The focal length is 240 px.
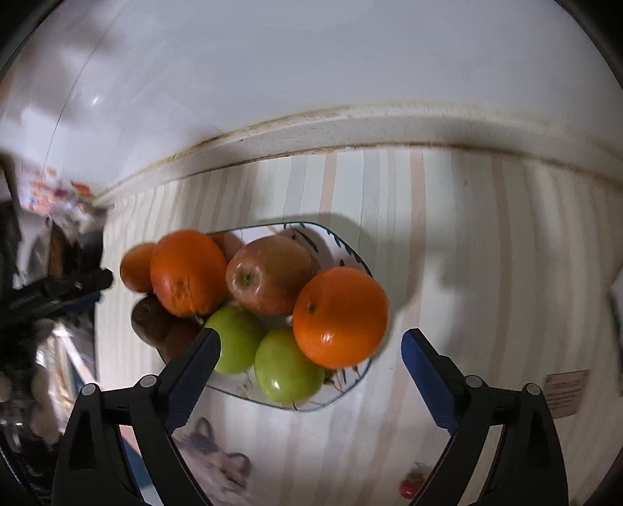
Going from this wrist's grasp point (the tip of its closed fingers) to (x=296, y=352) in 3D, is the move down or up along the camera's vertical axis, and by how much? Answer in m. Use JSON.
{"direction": "down", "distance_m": 0.021}

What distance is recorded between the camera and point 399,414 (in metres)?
0.164

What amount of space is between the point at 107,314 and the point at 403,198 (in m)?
0.566

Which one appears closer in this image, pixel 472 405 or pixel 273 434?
pixel 472 405

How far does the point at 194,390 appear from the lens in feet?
0.259

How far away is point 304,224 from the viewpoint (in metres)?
0.194

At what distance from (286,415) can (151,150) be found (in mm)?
368

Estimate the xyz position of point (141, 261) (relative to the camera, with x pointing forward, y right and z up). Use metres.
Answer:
(0.206, -0.176, 0.003)

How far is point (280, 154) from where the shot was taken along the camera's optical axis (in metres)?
0.254

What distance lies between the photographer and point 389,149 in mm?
205

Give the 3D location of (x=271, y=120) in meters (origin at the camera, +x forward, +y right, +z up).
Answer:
(0.210, -0.039, 0.146)

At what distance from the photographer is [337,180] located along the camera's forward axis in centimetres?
22.1

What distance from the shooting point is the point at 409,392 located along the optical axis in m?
0.165

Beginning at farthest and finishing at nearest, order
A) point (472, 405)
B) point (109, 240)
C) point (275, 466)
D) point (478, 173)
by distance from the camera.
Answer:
point (109, 240)
point (275, 466)
point (478, 173)
point (472, 405)

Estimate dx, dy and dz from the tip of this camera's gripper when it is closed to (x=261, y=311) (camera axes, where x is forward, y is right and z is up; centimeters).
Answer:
(3.2, -3.4, 0.4)

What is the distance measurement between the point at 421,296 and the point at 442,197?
0.291 ft

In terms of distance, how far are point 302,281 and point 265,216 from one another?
11.0 centimetres

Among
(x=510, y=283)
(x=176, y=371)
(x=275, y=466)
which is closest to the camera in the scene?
(x=176, y=371)

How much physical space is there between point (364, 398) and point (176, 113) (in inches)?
13.03

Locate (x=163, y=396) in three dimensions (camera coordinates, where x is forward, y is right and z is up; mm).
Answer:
(61, -49, -44)

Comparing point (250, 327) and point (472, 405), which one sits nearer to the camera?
point (472, 405)

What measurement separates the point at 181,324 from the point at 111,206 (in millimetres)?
493

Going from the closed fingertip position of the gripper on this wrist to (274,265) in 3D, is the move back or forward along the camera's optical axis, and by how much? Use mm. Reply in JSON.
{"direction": "forward", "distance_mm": 26}

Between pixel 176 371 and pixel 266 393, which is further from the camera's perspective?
pixel 266 393

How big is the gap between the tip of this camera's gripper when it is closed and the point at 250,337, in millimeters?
70

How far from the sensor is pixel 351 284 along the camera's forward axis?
13.0 cm

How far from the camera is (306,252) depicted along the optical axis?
6.93 inches
